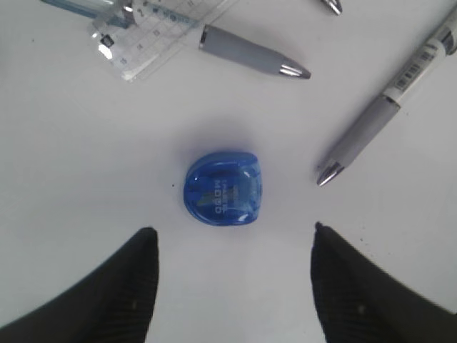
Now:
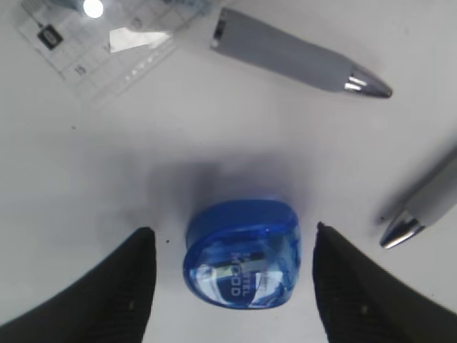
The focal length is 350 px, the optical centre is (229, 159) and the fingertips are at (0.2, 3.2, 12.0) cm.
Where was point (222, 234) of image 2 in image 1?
[207, 167]
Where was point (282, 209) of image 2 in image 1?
[248, 154]
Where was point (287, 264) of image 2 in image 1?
[252, 189]
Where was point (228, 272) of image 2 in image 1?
[212, 196]
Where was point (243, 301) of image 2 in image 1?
[224, 218]
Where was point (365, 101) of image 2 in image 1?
[293, 81]
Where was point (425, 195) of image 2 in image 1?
[342, 146]
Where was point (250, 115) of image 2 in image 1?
[223, 93]
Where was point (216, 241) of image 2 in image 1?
[204, 173]
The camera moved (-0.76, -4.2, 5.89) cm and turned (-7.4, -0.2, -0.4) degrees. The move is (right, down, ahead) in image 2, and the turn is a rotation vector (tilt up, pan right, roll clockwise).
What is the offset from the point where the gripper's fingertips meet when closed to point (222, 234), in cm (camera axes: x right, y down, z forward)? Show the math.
In image 1: (207, 167)
Lens distortion: small
Without the rotation = (207, 167) rotated by (7.4, 0.2, 0.4) degrees = (208, 122)
Shift in y = 122 − 234 = -112 px
Pixels from centre = 122 − 159 = -37 px
Depth = (focal length × move down − pixels from centre × move ahead) ÷ shift = (350 × (-4.2) − (-37) × 5.89) ÷ (-112) = (-1470 − (-217.93)) ÷ (-112) = -1252.07 ÷ (-112) = 11.2 cm
Right of the camera = (x − centre x) × depth ÷ focal length = (222 − 229) × 11.2 ÷ 350 = -0.2 cm
Down from the camera = (y − centre y) × depth ÷ focal length = (234 − 159) × 11.2 ÷ 350 = 2.4 cm
Offset = (right, down, depth) − fingertips = (-0.2, 2.4, 11.2) − (0.2, 3.2, 12.0) = (-0.4, -0.8, -0.8) cm
Between the fingers? maybe
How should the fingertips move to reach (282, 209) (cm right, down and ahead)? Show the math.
In image 1: (248, 154)
Lens distortion: small
Without the rotation = (248, 154) rotated by (7.4, 0.2, 0.4) degrees = (250, 109)
Shift in y = 109 − 209 = -100 px
Pixels from centre = 109 − 159 = -50 px
Depth = (focal length × move down − pixels from centre × move ahead) ÷ shift = (350 × (-4.2) − (-50) × 5.89) ÷ (-100) = (-1470 − (-294.5)) ÷ (-100) = -1175.5 ÷ (-100) = 11.8 cm
Right of the camera = (x − centre x) × depth ÷ focal length = (282 − 229) × 11.8 ÷ 350 = 1.8 cm
Down from the camera = (y − centre y) × depth ÷ focal length = (209 − 159) × 11.8 ÷ 350 = 1.7 cm
Offset = (right, down, depth) − fingertips = (1.8, 1.7, 11.8) − (0.2, 3.2, 12.0) = (1.6, -1.5, -0.2) cm
Between the fingers? maybe
